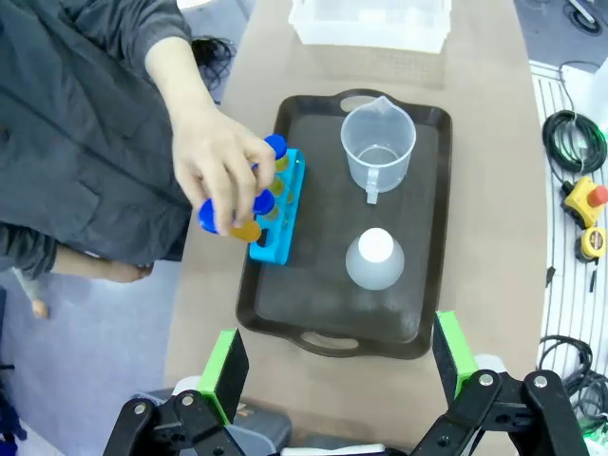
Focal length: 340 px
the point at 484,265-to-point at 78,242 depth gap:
9.0 cm
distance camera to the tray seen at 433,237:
48.8 cm
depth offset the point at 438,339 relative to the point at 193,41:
-159.4 cm
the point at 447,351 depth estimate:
11.1 cm
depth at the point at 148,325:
155.0 cm
